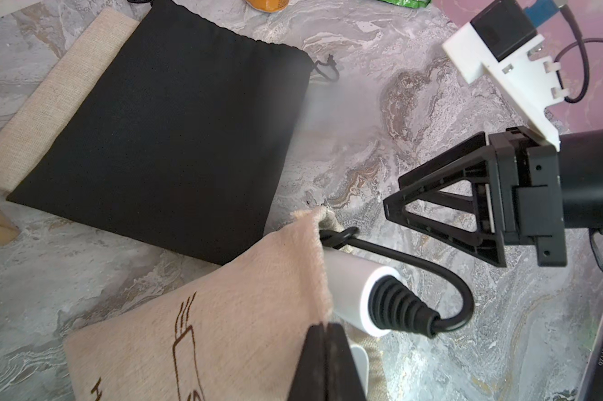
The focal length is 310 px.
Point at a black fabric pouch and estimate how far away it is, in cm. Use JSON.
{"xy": [161, 165], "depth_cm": 29.3}
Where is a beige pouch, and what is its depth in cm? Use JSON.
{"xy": [16, 150], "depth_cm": 28.4}
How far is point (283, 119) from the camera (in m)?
0.330
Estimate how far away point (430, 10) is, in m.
0.499
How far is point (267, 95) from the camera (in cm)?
34.1
